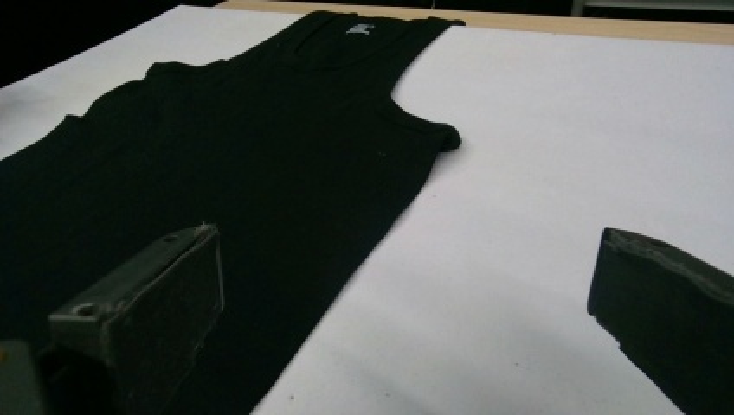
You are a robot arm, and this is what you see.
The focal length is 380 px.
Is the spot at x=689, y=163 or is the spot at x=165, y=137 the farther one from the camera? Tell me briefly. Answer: Farther: the spot at x=165, y=137
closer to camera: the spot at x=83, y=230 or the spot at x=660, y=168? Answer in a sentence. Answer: The spot at x=660, y=168 sits closer.
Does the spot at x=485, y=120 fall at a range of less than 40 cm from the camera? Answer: Yes.
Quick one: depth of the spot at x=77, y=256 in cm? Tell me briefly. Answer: Looks like 24.4 cm.
